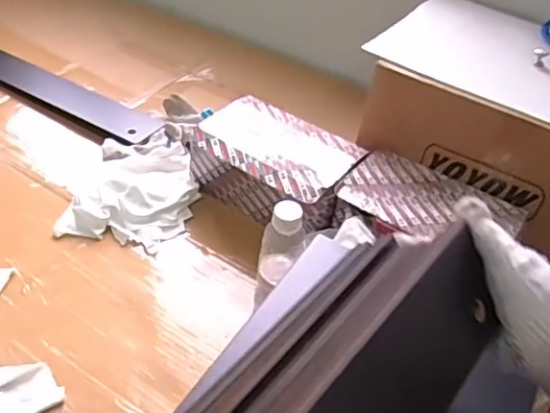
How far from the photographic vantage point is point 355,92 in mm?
1131

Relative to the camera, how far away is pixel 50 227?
840 millimetres

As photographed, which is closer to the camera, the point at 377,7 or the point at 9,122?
the point at 9,122

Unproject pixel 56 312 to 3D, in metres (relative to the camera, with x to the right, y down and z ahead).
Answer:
(-0.281, 0.136, 0.737)

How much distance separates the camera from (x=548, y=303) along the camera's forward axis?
0.380 metres

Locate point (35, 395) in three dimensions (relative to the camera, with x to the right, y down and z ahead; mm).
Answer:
(-271, 213, 647)

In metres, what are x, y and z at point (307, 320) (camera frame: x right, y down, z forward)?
(0.023, 0.079, 0.405)

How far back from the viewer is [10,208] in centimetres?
86.3

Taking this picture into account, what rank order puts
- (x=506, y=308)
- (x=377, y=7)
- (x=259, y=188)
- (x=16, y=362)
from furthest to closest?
(x=377, y=7), (x=259, y=188), (x=16, y=362), (x=506, y=308)

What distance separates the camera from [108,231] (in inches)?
33.32

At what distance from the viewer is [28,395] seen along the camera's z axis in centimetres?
64.6

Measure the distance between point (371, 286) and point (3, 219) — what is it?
646 mm

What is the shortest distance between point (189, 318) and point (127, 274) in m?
0.114

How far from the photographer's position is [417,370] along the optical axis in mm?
577

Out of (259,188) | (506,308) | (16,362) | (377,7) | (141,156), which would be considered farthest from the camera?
(377,7)

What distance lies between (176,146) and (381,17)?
26.61 inches

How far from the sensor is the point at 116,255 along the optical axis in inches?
32.13

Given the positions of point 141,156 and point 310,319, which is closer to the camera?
point 310,319

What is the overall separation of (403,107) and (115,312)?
49.7cm

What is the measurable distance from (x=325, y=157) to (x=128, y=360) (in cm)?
40.2

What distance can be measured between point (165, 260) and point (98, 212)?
5.01 inches

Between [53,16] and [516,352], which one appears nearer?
[516,352]

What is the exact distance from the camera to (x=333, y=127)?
3.584 feet
